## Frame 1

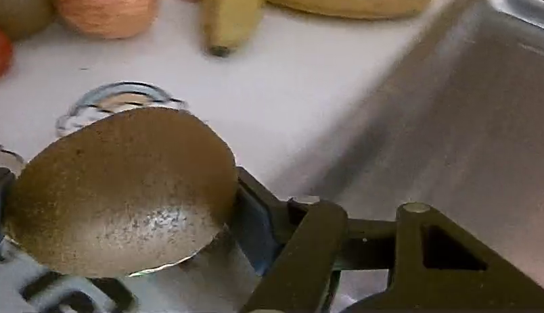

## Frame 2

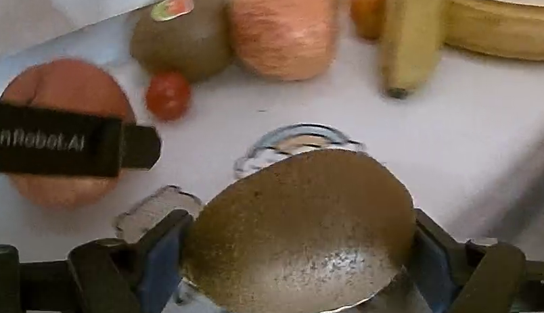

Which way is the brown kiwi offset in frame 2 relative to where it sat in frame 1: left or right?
Right
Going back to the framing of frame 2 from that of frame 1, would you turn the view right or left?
Left
